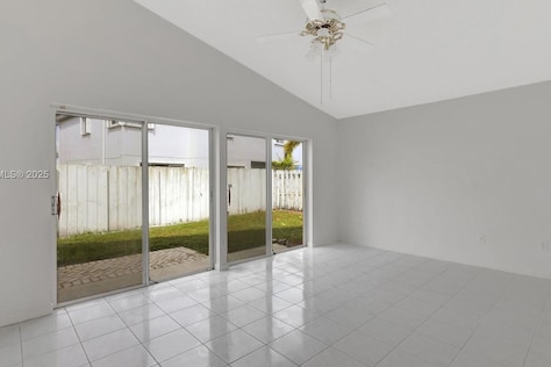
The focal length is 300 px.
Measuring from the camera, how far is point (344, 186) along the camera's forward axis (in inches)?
242

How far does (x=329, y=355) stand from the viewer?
7.63ft

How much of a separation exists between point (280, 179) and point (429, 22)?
128 inches

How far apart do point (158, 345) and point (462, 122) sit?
16.3 ft

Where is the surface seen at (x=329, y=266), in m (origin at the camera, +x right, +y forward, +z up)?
(0.81, 4.57, -1.25)

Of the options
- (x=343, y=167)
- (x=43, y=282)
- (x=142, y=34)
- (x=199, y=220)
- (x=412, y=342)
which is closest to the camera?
(x=412, y=342)

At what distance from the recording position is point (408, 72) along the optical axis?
406cm

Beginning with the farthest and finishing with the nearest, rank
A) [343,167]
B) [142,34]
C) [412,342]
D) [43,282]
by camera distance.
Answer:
1. [343,167]
2. [142,34]
3. [43,282]
4. [412,342]

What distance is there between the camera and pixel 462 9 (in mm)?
2786

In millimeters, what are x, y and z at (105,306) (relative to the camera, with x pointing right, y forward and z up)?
(-1828, 3221, -1312)

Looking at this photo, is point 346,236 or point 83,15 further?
point 346,236

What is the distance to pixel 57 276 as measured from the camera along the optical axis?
126 inches

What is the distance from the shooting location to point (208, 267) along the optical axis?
444 centimetres

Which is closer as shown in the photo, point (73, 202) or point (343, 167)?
point (73, 202)

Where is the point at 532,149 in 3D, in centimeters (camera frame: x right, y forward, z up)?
(346, 406, 47)

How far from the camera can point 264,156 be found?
513 centimetres

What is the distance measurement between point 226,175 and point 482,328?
3461 millimetres

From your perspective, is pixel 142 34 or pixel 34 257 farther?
pixel 142 34

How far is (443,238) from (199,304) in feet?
12.8

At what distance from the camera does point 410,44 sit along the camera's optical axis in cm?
343

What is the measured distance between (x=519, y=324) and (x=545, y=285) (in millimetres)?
1501

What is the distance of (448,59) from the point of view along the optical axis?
3.67 m

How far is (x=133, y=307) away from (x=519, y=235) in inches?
198
